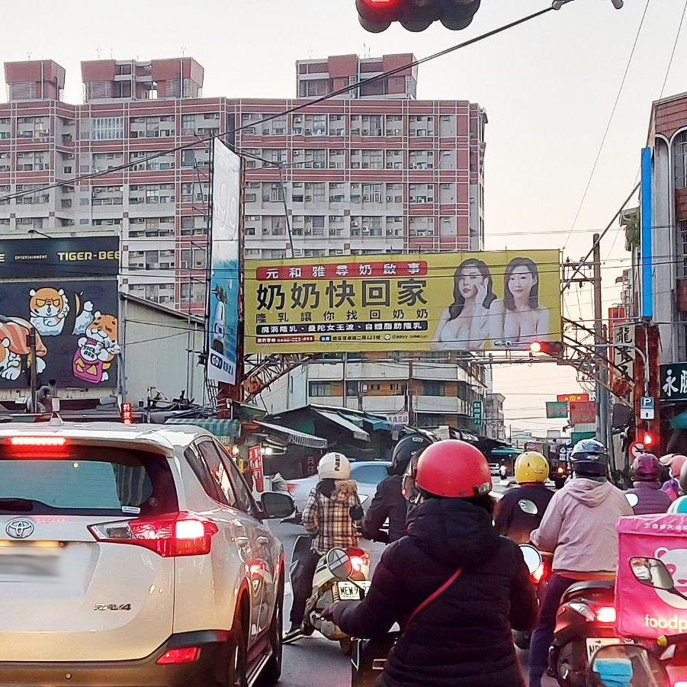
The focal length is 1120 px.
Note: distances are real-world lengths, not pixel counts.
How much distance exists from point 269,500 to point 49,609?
3.17 m

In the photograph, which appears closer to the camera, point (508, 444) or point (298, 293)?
point (298, 293)

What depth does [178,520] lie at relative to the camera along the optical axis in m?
5.09

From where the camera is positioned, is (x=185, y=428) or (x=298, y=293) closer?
(x=185, y=428)

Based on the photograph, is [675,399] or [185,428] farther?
[675,399]

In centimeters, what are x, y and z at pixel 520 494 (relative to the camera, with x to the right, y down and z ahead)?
(145, 124, 917)

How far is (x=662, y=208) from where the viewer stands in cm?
3625

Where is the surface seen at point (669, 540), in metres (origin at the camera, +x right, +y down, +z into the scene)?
(1.36, 0.82, 4.70)

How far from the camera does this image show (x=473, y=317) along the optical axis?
36719 millimetres

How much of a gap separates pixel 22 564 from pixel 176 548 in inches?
26.3

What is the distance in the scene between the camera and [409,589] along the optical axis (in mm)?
3654

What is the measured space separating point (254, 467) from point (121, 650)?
2202 centimetres

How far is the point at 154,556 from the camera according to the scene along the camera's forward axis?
4980 millimetres

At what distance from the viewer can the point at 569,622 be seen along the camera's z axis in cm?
621

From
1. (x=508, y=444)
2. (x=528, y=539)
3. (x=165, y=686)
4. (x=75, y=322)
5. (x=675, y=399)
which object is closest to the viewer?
(x=165, y=686)

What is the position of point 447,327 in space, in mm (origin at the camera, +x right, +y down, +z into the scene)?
(3434, -526, 36844)

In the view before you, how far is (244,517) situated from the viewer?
6688 mm

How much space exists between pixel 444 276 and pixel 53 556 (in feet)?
107

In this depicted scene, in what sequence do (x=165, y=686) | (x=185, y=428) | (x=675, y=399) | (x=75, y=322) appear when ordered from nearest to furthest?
(x=165, y=686)
(x=185, y=428)
(x=675, y=399)
(x=75, y=322)

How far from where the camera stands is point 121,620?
16.1 ft

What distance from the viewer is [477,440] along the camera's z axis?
69812mm

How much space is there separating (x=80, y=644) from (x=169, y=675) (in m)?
0.42

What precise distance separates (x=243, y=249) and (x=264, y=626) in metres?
28.0
